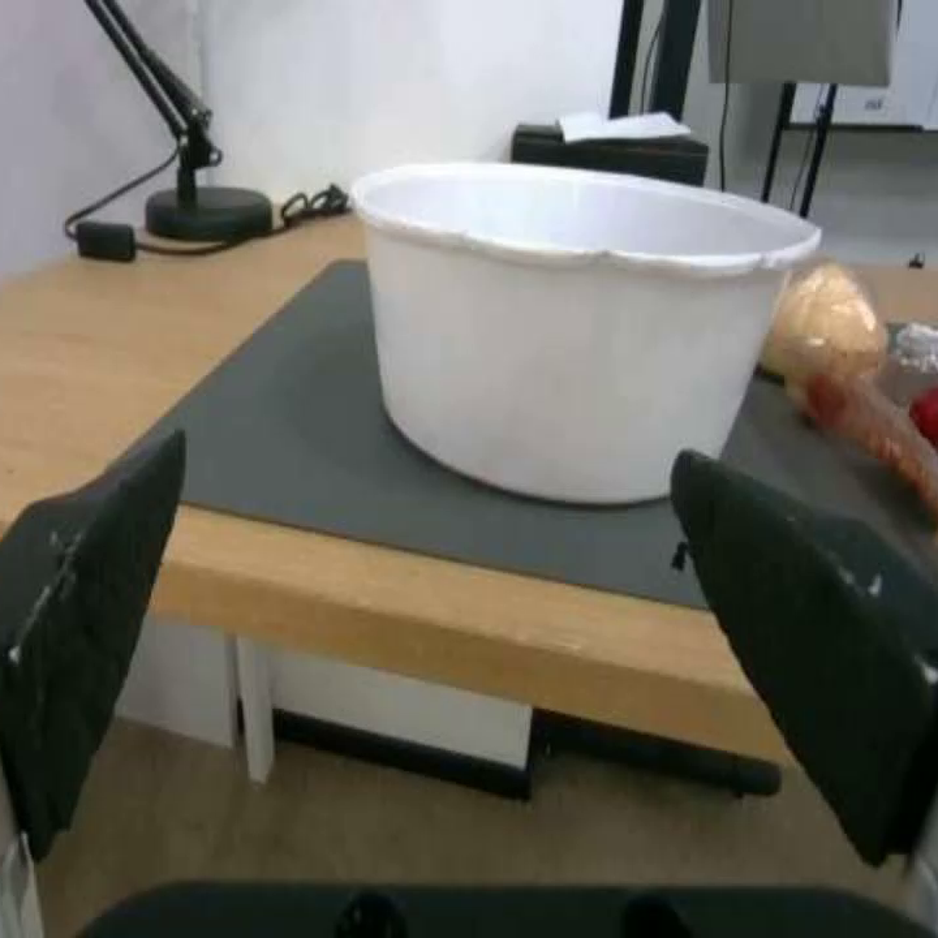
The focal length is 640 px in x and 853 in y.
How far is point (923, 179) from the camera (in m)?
2.489
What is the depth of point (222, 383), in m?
0.399
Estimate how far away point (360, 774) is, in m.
1.182
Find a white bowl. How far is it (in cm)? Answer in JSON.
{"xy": [571, 321], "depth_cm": 25.7}
